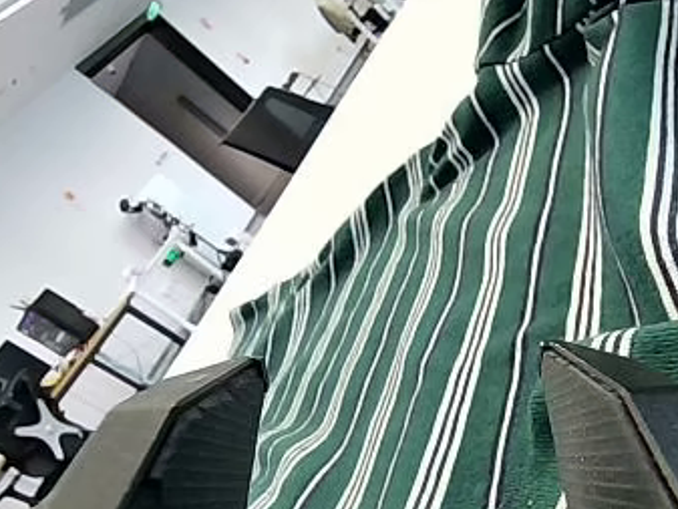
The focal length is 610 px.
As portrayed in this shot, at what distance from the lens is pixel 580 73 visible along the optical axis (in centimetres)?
29.9

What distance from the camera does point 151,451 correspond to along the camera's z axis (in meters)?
0.066

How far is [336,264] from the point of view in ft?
1.436

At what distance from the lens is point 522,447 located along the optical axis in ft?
0.487

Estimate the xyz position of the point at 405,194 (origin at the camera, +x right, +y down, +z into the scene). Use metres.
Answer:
(0.044, -0.038, 0.402)

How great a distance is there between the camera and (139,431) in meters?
0.071

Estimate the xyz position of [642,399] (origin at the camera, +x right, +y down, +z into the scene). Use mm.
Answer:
(36, 17, 68)

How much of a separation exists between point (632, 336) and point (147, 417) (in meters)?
0.094

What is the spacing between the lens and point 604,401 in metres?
0.072

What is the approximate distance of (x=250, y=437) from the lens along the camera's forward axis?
93mm

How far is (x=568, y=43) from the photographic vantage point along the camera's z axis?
1.033 feet

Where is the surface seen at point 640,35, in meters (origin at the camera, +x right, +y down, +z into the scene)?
(0.123, -0.088, 0.257)

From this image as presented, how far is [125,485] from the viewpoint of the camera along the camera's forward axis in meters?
0.062
